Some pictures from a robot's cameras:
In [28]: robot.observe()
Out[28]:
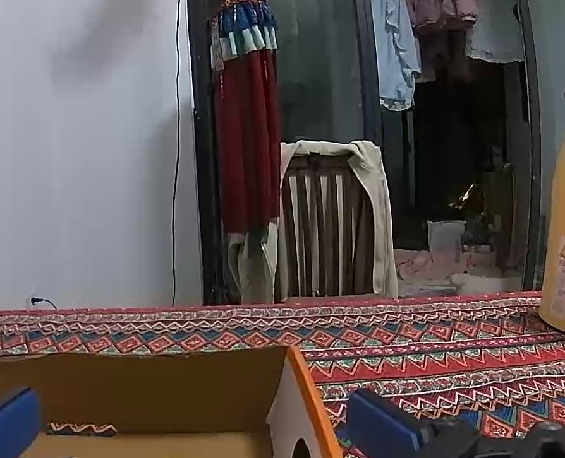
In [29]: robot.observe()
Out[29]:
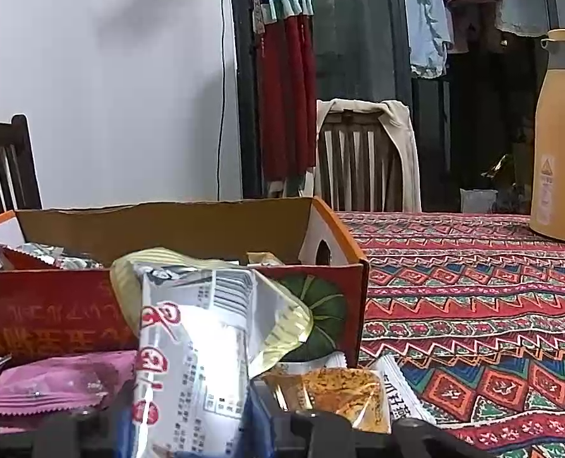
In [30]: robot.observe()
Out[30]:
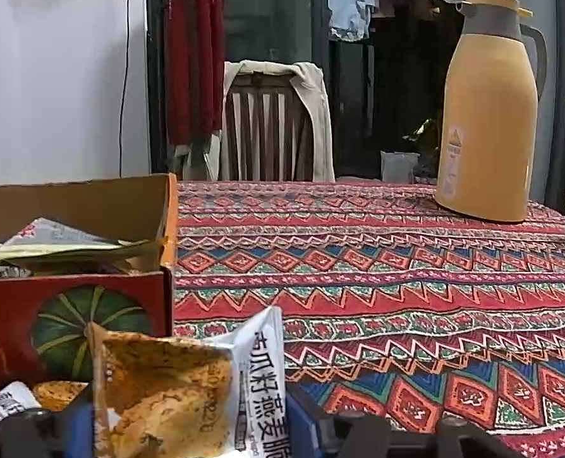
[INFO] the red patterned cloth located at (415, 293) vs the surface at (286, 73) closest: the red patterned cloth located at (415, 293)
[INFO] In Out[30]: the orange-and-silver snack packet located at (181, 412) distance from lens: 0.11 m
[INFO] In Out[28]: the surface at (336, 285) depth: 1.66 m
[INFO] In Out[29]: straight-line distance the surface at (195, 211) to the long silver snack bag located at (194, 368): 0.35 m
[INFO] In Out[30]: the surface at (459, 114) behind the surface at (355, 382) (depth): 0.35 m
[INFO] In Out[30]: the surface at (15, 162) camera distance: 1.75 m
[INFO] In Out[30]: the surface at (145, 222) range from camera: 0.42 m
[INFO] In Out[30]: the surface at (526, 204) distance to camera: 0.61 m
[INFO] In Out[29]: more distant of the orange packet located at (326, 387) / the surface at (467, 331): the surface at (467, 331)
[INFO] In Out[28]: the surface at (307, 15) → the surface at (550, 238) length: 1.71 m
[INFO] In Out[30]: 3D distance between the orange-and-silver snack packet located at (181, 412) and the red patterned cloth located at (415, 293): 0.28 m
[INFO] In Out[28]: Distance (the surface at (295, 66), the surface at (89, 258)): 1.20 m
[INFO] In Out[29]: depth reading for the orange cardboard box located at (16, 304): 0.24 m
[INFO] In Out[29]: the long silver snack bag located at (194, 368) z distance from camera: 0.12 m
